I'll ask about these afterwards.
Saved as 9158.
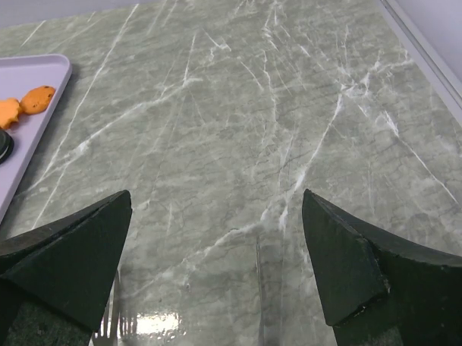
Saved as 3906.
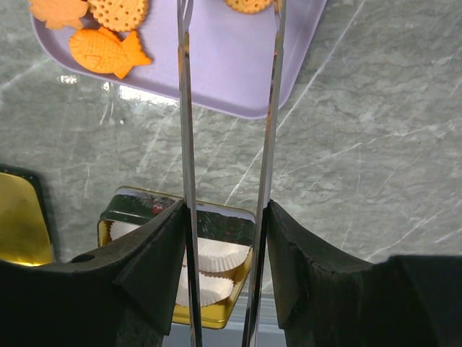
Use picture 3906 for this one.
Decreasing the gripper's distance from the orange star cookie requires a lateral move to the left.
